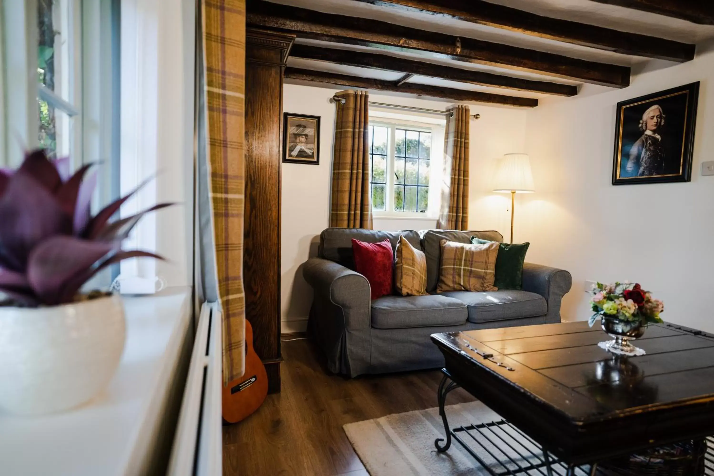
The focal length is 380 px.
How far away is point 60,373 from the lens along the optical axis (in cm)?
42

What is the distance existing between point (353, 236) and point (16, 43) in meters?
2.49

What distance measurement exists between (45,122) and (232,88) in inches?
24.9

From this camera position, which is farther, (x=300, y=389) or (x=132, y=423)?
(x=300, y=389)

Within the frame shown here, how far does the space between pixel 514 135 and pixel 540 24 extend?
72.4 inches

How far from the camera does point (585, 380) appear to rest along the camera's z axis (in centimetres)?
130

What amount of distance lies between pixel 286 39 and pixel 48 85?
4.82 ft

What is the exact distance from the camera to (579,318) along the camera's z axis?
3.49 metres

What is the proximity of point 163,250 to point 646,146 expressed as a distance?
3.48 meters

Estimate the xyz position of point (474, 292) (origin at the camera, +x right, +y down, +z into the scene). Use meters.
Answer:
(0.91, 0.42, 2.93)

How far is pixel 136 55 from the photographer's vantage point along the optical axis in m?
1.12

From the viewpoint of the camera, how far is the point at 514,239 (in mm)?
4281

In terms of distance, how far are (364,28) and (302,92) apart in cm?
99

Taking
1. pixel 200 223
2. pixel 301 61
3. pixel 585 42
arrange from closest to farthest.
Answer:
pixel 200 223 → pixel 585 42 → pixel 301 61

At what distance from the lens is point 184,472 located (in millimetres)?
484

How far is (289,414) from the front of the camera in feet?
6.50

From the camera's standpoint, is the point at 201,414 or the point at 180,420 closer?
the point at 180,420

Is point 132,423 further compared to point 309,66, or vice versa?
point 309,66

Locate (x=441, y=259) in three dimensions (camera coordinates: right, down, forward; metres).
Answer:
(0.71, 0.18, 3.16)

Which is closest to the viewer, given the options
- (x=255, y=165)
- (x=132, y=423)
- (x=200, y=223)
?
(x=132, y=423)

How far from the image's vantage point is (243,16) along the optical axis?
1.39 meters

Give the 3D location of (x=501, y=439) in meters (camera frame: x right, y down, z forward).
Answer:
(0.63, 0.88, 1.65)

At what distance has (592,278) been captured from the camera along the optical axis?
340 cm
